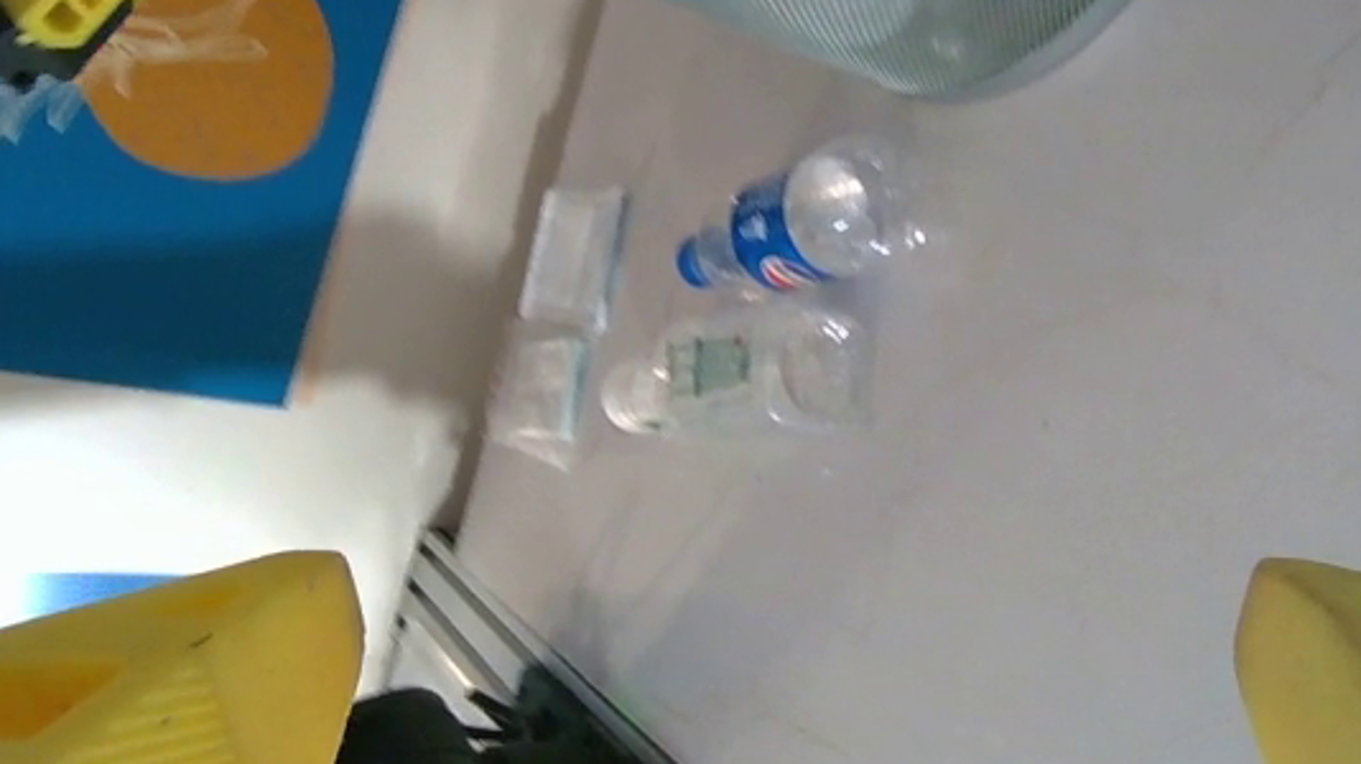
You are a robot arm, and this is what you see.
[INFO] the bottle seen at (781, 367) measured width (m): 0.056
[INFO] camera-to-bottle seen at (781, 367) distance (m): 0.430
